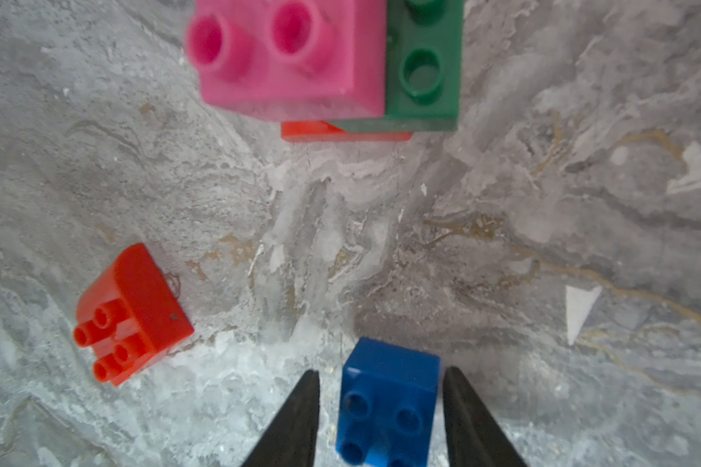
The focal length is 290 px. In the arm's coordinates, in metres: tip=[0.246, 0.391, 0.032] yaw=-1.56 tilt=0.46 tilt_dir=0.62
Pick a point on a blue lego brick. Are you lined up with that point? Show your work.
Blue lego brick: at (386, 411)
Going straight down, the gripper lands at: (386, 386)
Error right in the image ≈ 0.002 m
Error up in the image ≈ -0.002 m
Image right, in the arm's axes = (cos(yaw), sin(yaw)) = (cos(-1.56), sin(-1.56)) = (0.011, -1.000)
Image up, in the arm's axes = (-sin(yaw), cos(yaw)) = (1.000, 0.011)
Move = error right × image right + error up × image up = 0.002 × (0.011, -1.000) + (-0.002) × (1.000, 0.011) = (-0.002, -0.002) m
Goal = tip + move = (0.246, 0.391) + (-0.002, -0.002) = (0.244, 0.389) m
Distance to move = √((-0.002)² + (-0.002)²) = 0.003 m
Lined up (within 0.02 m)? 0.003 < 0.02, so yes
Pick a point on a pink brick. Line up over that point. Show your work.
Pink brick: at (290, 38)
Going straight down, the gripper lands at: (386, 386)
Error right in the image ≈ -0.007 m
Error up in the image ≈ 0.084 m
Image right, in the arm's axes = (cos(yaw), sin(yaw)) = (cos(-1.56), sin(-1.56)) = (0.011, -1.000)
Image up, in the arm's axes = (-sin(yaw), cos(yaw)) = (1.000, 0.011)
Move = error right × image right + error up × image up = -0.007 × (0.011, -1.000) + 0.084 × (1.000, 0.011) = (0.084, 0.008) m
Goal = tip + move = (0.246, 0.391) + (0.084, 0.008) = (0.330, 0.399) m
Distance to move = √(0.084² + 0.008²) = 0.084 m
Already lined up (within 0.02 m)? 0.084 ≥ 0.02, so no
